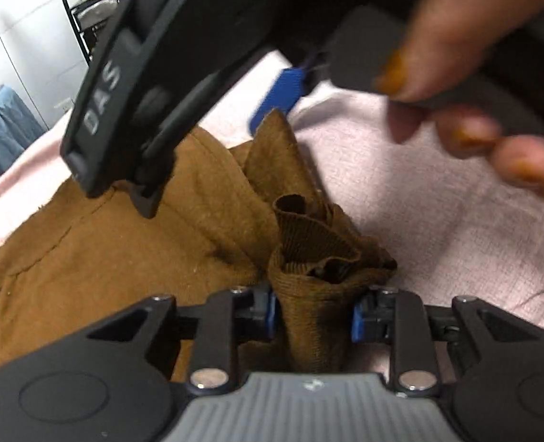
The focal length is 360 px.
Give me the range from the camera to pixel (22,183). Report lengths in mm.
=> 340
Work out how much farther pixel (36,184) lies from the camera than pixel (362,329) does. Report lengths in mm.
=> 226
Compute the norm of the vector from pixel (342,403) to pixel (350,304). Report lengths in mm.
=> 51
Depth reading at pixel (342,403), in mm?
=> 57
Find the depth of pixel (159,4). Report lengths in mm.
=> 62
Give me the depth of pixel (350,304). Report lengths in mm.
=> 106
